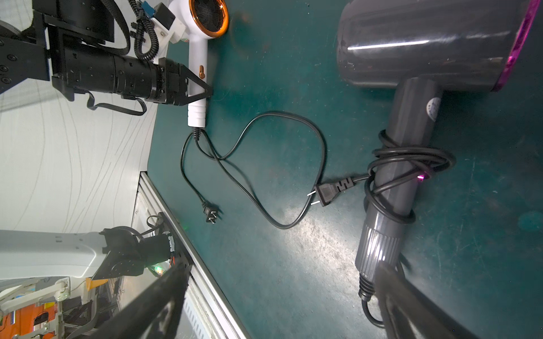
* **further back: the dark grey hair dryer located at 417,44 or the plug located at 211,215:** plug
